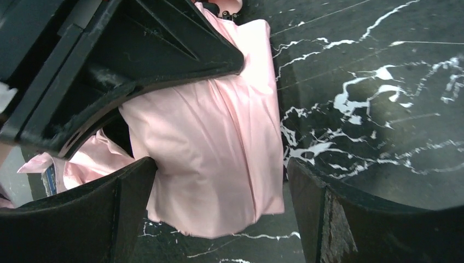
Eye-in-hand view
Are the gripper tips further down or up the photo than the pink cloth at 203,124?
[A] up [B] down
[B]
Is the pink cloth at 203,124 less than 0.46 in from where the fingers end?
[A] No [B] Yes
[A]
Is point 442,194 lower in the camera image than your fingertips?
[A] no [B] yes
[B]
